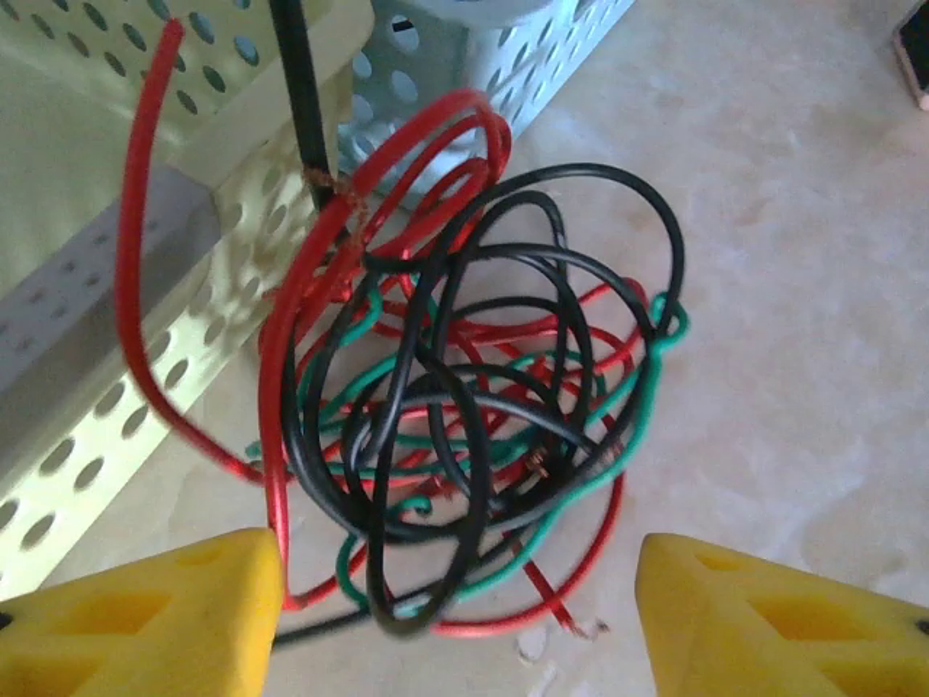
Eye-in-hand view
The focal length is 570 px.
(1) Horizontal alignment with the pale yellow basket at 76,57 requires moving which way, left or right?
Solution: left
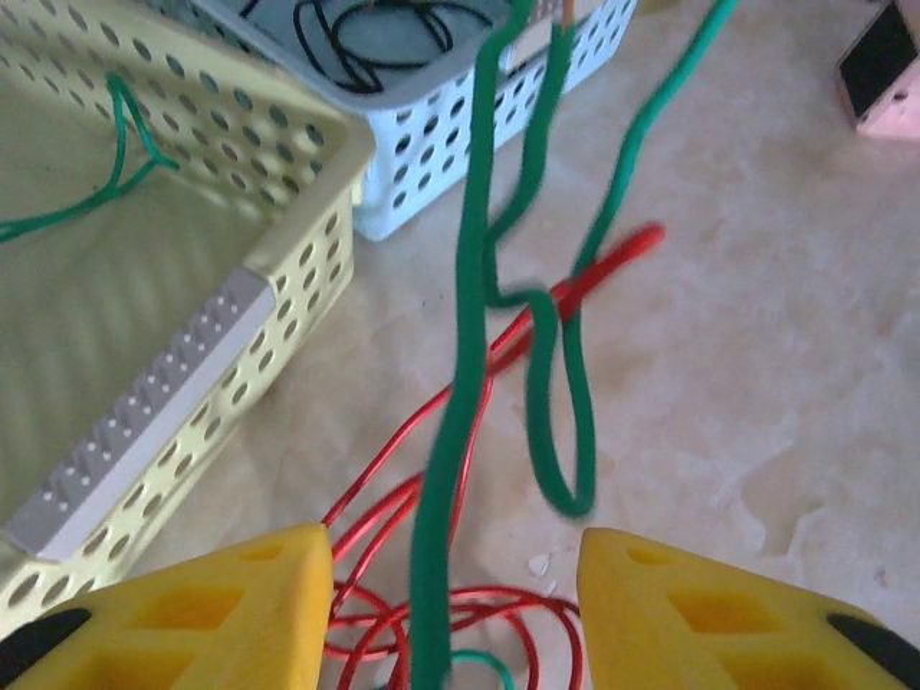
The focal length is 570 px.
(2) Horizontal alignment with the yellow basket at 154,309 requires moving which way, left or right?
Solution: left
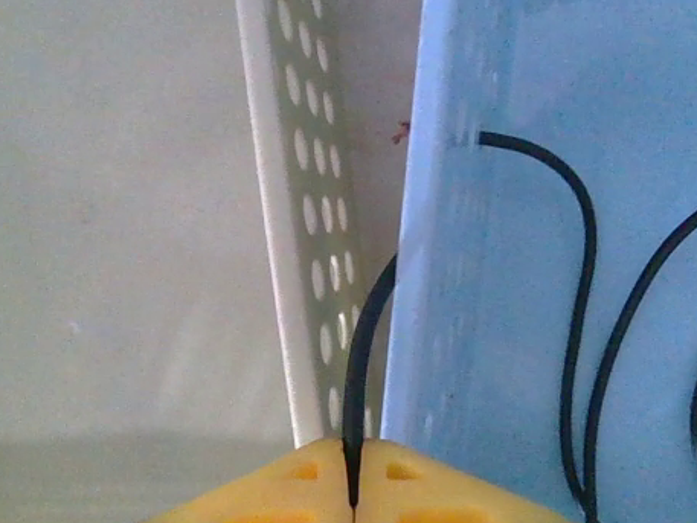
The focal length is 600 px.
(3) Horizontal alignment with the perforated cream plastic basket at 86,295 requires moving which way, left or right?
Solution: left
